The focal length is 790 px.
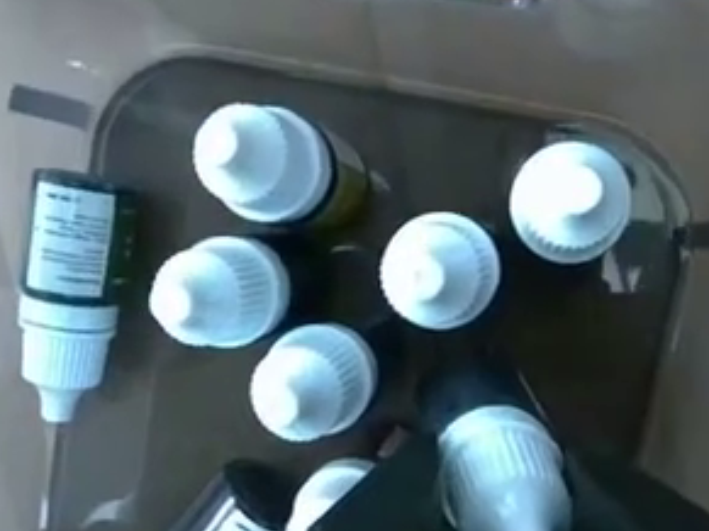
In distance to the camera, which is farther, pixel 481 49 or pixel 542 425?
pixel 481 49

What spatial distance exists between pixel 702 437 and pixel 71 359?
0.124 m

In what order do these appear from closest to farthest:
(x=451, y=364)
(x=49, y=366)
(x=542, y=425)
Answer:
(x=542, y=425), (x=451, y=364), (x=49, y=366)

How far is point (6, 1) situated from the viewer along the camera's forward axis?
0.579 feet

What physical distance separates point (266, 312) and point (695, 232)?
3.17 inches

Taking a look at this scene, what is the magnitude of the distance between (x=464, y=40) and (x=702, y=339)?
0.073 metres

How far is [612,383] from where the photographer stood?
0.148 meters

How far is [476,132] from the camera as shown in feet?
0.502

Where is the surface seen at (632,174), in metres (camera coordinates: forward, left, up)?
(0.146, -0.052, 0.017)

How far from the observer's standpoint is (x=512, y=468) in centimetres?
8.9

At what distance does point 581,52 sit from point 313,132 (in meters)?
0.056

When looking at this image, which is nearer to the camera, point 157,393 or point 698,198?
point 698,198

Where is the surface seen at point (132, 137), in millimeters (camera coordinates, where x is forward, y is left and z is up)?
(171, 45, 26)

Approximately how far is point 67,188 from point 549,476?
0.359 ft

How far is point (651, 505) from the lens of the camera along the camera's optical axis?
77 mm

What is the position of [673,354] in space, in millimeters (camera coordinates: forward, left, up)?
(145, -61, -17)

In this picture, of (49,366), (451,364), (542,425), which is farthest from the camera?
(49,366)

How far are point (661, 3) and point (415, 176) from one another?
0.182 ft

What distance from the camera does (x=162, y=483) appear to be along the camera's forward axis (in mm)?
172

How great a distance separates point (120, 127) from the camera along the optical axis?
0.171 m

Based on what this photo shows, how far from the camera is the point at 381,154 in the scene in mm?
158

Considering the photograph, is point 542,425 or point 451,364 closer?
point 542,425

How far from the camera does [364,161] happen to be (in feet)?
0.515
